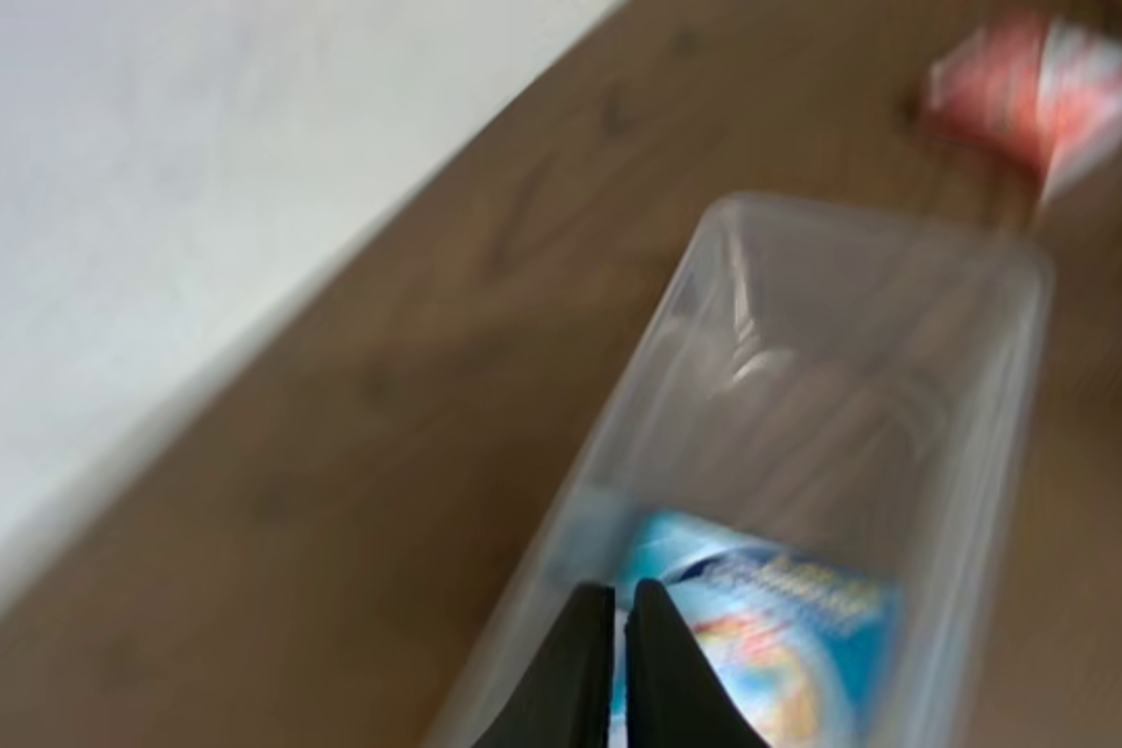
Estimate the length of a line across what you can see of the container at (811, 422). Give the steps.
Physical size: about 19.9 cm
Edge pixels: (577, 464), (997, 545)
Apparent size = sqrt((997 - 577)^2 + (545 - 464)^2) = 428 px
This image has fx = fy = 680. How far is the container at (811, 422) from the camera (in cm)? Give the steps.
Depth = focal length * physical size / apparent size = 680 * 19.9 / 428 = 31.6 cm
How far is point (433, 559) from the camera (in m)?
0.339
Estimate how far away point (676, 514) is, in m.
0.324
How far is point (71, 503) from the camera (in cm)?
39.3
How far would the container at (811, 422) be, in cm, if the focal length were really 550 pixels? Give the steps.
Depth = focal length * physical size / apparent size = 550 * 19.9 / 428 = 25.6 cm
